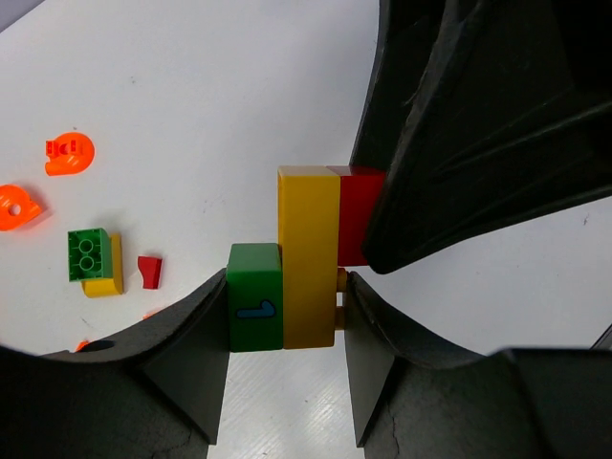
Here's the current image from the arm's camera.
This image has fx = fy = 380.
Question: Give an estimate of the distance between the spot at pixel column 568, row 285 and the spot at pixel column 413, row 162. Use centimeters. Reply in plain English.
Answer: The distance of the spot at pixel column 568, row 285 from the spot at pixel column 413, row 162 is about 39.3 cm.

Question: Does the spot at pixel column 296, row 157 sit beyond the 20 cm mark from the camera? (Y/N)
Answer: Y

Question: how far away is the spot at pixel column 413, row 162 from the camera in this shot
Use centimeters. Reply in plain English.
Answer: Seen from the camera, the spot at pixel column 413, row 162 lies at a depth of 10.5 cm.

Question: For this image, is the camera closer to the spot at pixel column 369, row 205 or not, when compared with the spot at pixel column 366, row 331? (Y/N)
Answer: N

Question: Report the point-to-point distance between the spot at pixel column 366, row 331 and the spot at pixel column 369, row 205. Use centimeters. Reply in plain English.
Answer: The segment joining the spot at pixel column 366, row 331 and the spot at pixel column 369, row 205 has a length of 4.8 cm.

